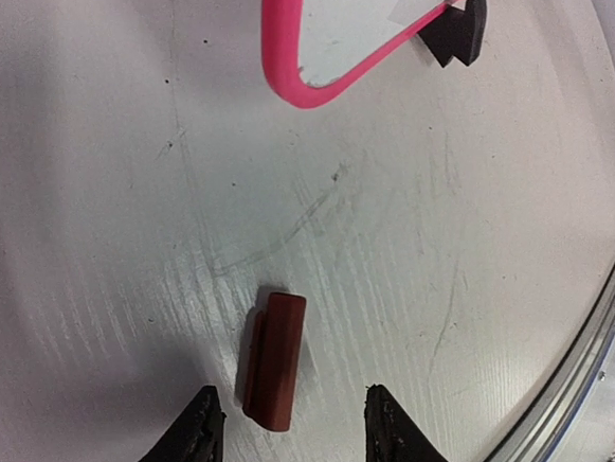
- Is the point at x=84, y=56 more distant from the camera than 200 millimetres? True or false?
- false
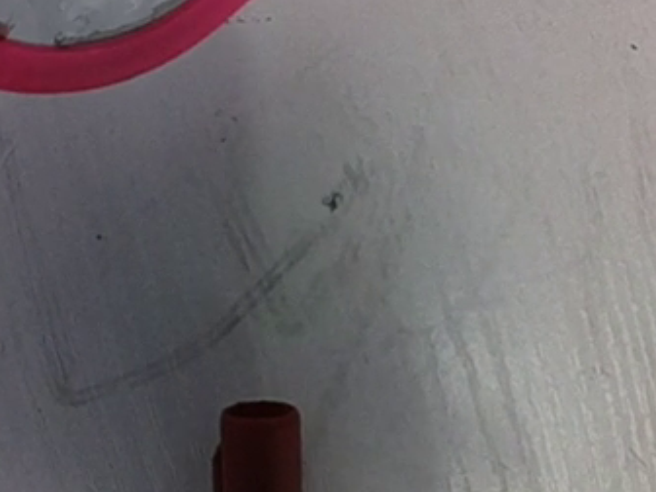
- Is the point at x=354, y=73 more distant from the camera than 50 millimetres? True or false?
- true
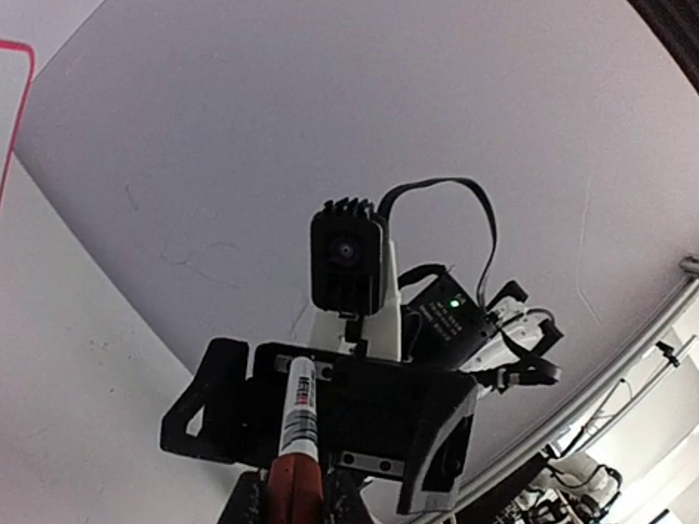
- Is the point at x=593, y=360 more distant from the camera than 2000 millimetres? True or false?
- false
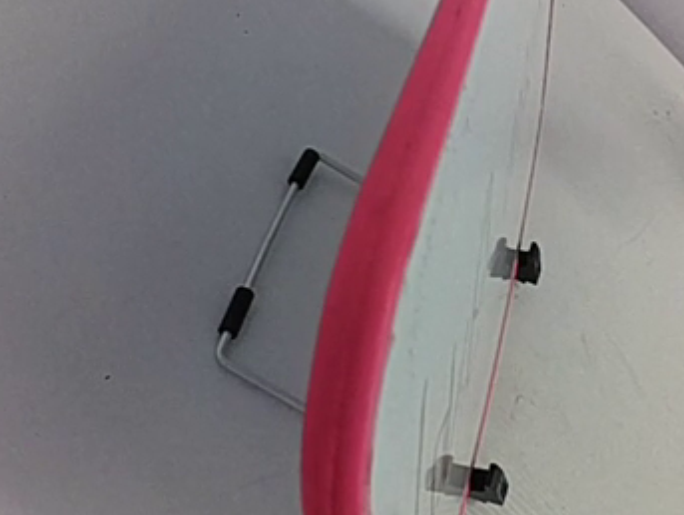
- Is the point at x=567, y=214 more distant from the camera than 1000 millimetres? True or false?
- false
